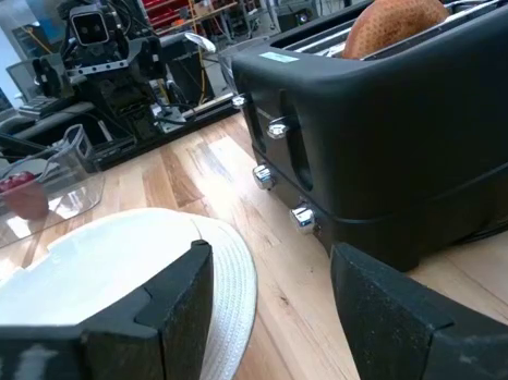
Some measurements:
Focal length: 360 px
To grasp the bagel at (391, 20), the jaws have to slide right.
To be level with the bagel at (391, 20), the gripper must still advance 0.22 m.
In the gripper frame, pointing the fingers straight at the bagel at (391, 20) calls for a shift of 0.11 m to the right and 0.09 m up.
